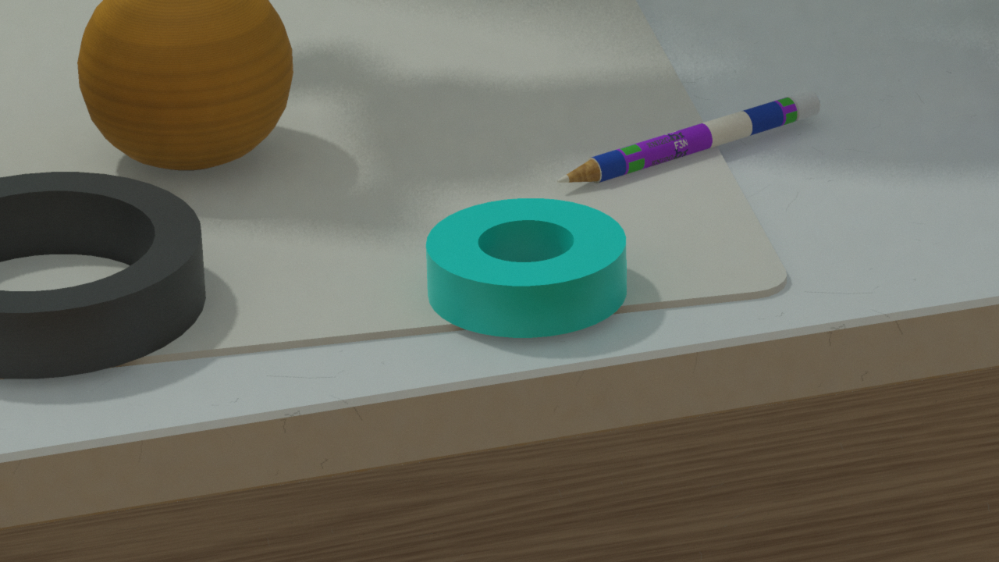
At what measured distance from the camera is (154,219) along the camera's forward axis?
4.422 feet

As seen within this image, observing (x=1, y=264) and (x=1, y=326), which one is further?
(x=1, y=264)

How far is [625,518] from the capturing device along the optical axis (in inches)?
95.12

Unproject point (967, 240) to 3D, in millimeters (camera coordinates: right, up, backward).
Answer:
(160, 14, -1378)

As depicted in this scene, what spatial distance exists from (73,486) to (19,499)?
0.057 feet

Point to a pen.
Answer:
(695,138)

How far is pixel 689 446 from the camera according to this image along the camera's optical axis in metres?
2.494

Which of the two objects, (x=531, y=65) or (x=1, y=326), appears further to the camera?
(x=531, y=65)

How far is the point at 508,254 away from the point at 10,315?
17.4 centimetres

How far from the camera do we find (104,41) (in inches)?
55.40

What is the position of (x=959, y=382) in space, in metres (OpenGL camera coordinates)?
(0.292, -0.065, -2.559)

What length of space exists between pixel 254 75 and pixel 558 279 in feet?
0.521

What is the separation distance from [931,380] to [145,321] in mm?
1316

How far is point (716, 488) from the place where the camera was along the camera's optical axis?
2446 mm

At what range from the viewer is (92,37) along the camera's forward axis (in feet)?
4.641

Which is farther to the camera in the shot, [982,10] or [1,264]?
[982,10]

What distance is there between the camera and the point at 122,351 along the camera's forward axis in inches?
51.38

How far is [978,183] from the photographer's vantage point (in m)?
1.419
